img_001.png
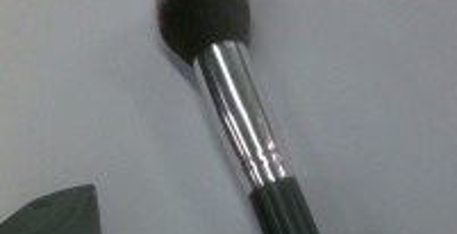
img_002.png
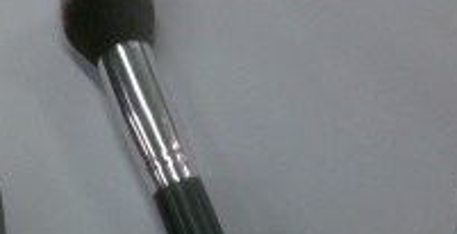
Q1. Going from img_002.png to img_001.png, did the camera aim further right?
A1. no

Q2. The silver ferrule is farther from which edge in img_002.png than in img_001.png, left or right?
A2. right

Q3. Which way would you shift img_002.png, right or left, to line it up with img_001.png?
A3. right

